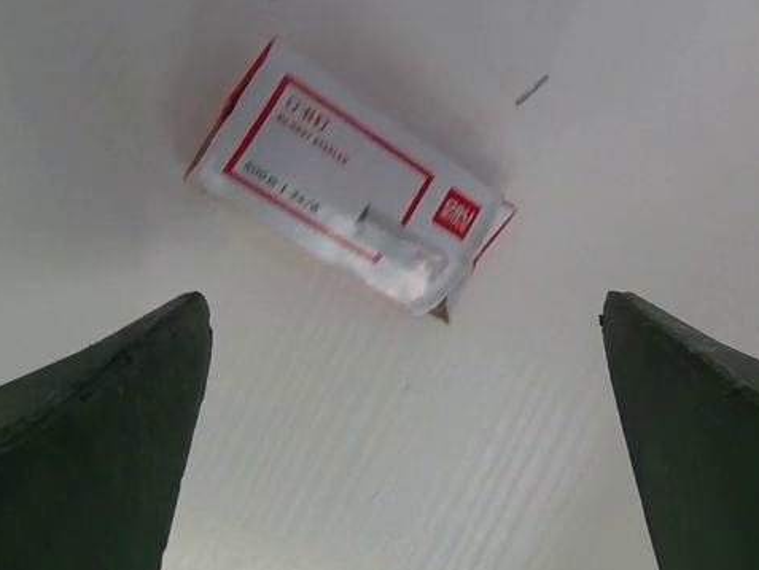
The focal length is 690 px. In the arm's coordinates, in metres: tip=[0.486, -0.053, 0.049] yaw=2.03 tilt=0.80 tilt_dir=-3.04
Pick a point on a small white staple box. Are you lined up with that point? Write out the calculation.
Small white staple box: pixel (349, 177)
Spot straight below the gripper: (378, 288)
Error right in the picture ≈ -0.007 m
Error up in the picture ≈ 0.028 m
Picture right, in the arm's axes = (cos(yaw), sin(yaw)) = (cos(2.03), sin(2.03)) = (-0.443, 0.896)
Picture up, in the arm's axes = (-sin(yaw), cos(yaw)) = (-0.896, -0.443)
Move = error right * picture right + error up * picture up = -0.007 * (-0.443, 0.896) + 0.028 * (-0.896, -0.443) = (-0.022, -0.019) m
Goal = tip + move = (0.486, -0.053) + (-0.022, -0.019) = (0.464, -0.072) m
Distance to move = sqrt((-0.022)^2 + (-0.019)^2) = 0.029 m
Lined up (within 0.02 m)? 0.029 >= 0.02, so no
